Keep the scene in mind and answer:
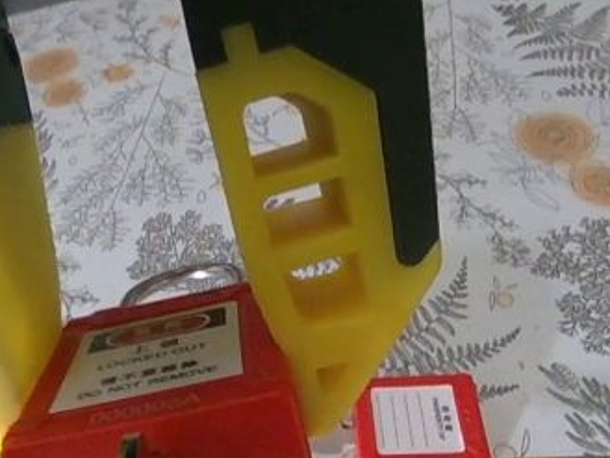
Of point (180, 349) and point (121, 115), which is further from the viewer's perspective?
point (121, 115)

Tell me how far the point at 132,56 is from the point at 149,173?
0.419ft

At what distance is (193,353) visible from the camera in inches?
4.09

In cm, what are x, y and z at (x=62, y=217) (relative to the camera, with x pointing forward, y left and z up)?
(38.3, 13.2, 0.6)

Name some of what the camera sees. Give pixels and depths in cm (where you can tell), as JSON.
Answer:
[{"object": "metal shackle", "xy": [186, 286]}, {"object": "small red lock", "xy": [418, 432], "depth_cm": 26.4}, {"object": "red padlock", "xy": [152, 429], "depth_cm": 8.8}]

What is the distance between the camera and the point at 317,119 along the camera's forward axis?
8.8cm

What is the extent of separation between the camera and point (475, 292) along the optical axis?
1.089ft

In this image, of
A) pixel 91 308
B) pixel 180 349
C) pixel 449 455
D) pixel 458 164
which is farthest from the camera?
pixel 458 164

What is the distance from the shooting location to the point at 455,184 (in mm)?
381

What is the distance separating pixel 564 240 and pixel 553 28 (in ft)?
0.597

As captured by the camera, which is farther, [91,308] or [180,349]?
[91,308]

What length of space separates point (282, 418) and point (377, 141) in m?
0.035

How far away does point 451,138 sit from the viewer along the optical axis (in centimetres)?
40.6

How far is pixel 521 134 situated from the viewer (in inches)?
15.90

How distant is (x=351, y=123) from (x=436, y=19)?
0.432m

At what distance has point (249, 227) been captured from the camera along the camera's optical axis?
0.090 meters

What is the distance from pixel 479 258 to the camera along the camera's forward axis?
34.5cm

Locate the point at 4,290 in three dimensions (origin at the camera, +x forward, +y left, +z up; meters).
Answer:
(0.098, 0.042, -0.009)
